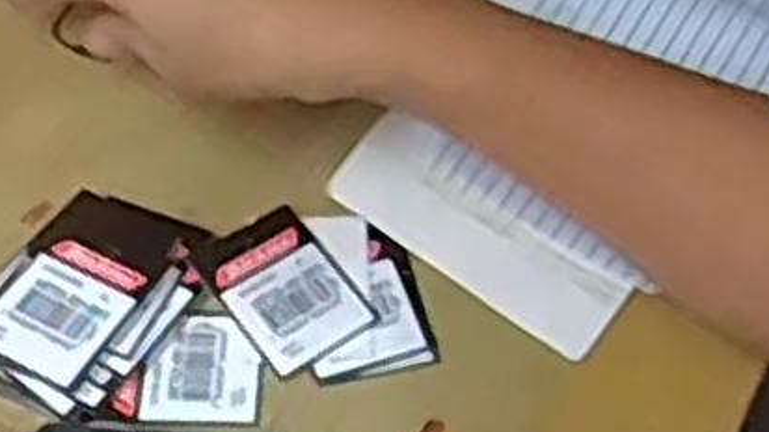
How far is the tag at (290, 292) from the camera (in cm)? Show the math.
Endpoints: (238, 231), (331, 353)
Physical size ≈ 4.7 cm
Apparent size = √((331 − 238)² + (353 − 231)²) = 153 px
Focal length ≈ 1330 px
Distance = focal length × physical size / apparent size = 1330 × 4.7 / 153 = 40.9 cm
